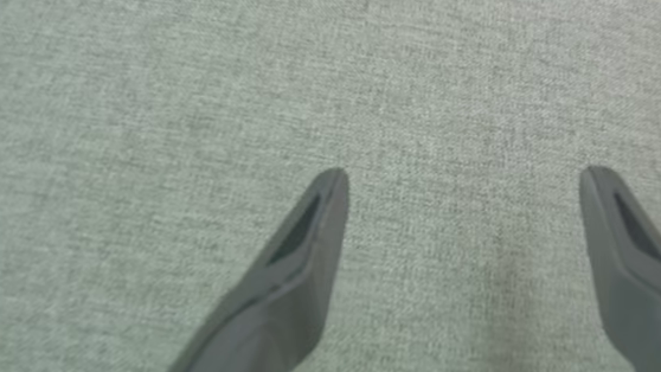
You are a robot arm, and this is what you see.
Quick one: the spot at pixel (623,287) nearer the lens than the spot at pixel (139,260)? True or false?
True
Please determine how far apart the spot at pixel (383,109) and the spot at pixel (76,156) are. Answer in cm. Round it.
Approx. 7 centimetres
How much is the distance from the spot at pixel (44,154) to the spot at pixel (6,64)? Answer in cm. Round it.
Approx. 3 centimetres
